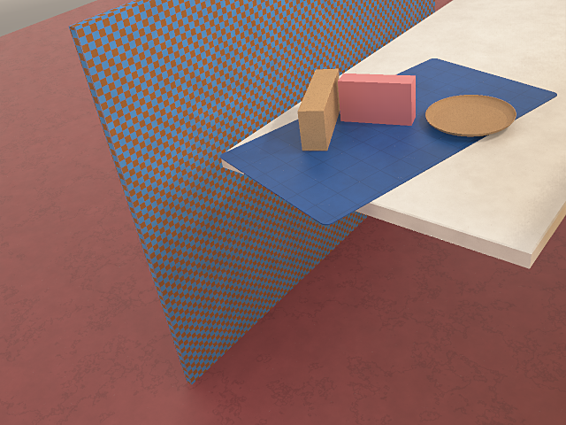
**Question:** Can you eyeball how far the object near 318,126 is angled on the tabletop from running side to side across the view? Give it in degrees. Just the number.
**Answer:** 78

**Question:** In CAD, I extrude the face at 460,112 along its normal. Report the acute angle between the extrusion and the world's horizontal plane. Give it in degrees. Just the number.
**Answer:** 90

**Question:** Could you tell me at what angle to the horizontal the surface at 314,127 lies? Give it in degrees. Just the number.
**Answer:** 90

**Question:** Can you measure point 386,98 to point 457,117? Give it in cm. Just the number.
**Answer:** 13.2

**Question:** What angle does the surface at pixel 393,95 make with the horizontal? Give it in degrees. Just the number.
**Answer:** 90

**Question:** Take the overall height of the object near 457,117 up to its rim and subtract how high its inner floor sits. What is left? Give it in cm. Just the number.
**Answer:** 1.1

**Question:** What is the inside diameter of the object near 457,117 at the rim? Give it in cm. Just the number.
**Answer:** 14.9

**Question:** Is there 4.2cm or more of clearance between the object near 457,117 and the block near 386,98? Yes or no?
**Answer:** no

